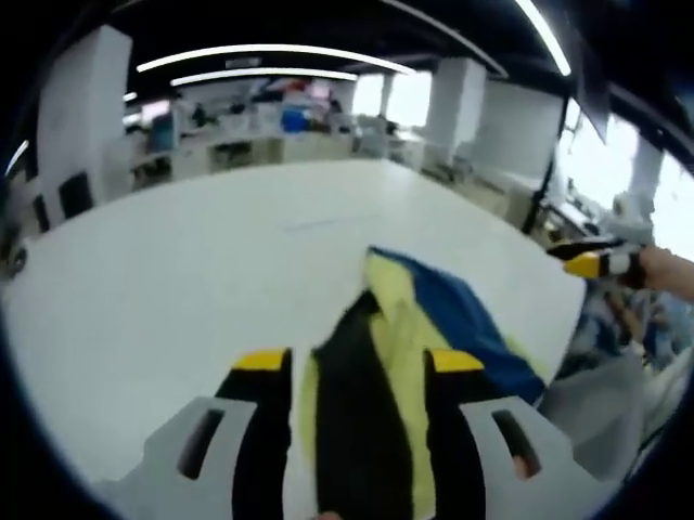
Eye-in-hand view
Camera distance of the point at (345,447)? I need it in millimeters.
The depth is 172 millimeters.
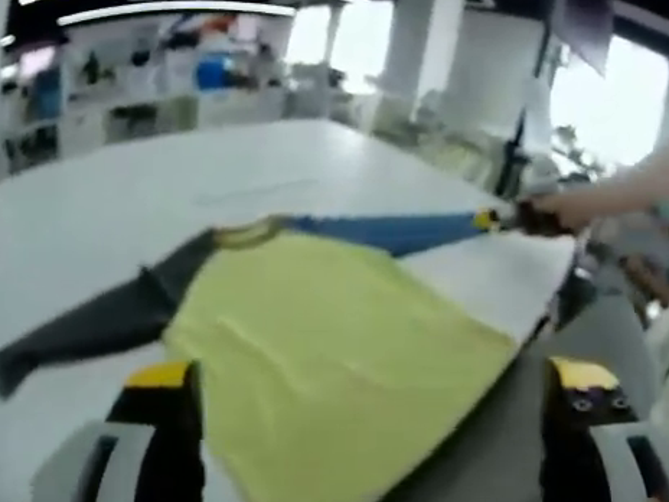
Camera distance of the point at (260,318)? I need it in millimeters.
The depth is 362 millimeters.
